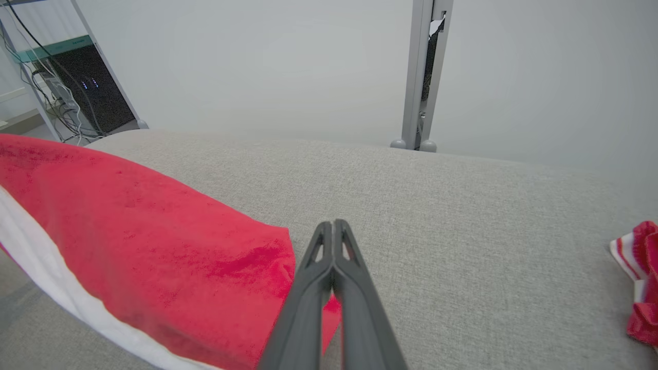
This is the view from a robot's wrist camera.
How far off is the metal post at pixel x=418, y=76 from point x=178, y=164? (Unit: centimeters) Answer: I get 50.7 centimeters.
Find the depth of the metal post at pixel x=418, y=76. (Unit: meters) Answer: Depth: 0.548 meters.
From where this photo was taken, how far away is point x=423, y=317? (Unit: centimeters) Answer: Depth: 17.4 centimeters.
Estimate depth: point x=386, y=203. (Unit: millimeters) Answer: Estimated at 264 millimeters.
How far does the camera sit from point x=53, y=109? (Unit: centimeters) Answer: Approximately 127.6 centimeters.
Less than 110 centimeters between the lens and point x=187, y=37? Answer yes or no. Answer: yes
